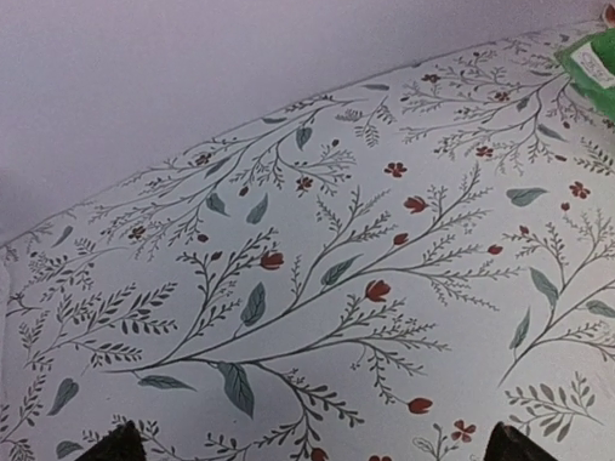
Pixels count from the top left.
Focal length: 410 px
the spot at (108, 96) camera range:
32.3 centimetres
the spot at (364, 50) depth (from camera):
38.6 centimetres
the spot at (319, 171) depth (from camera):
32.4 centimetres
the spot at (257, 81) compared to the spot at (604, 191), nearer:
the spot at (604, 191)
